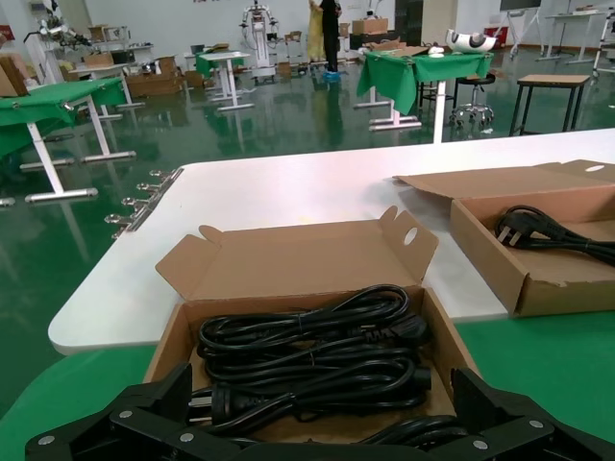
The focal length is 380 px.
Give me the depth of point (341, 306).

0.36 meters

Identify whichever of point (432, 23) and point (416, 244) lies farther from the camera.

point (432, 23)

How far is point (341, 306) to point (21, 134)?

3.34 meters

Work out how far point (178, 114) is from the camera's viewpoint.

5.19 meters

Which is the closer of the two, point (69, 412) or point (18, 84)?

point (69, 412)

